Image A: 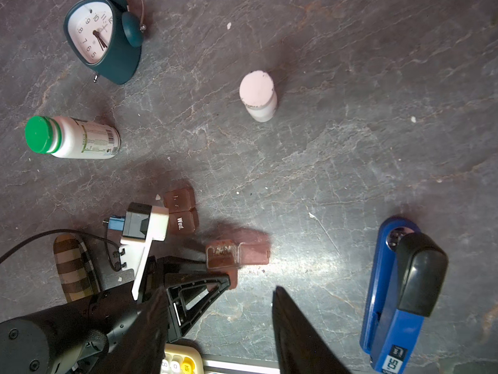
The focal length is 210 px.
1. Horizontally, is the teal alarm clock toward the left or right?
Left.
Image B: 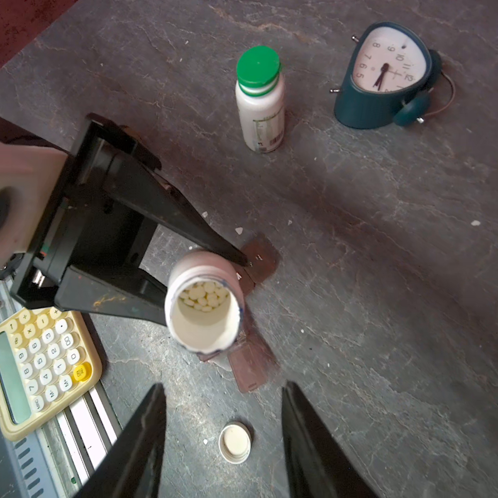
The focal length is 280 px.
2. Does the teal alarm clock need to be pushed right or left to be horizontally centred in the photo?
Left.
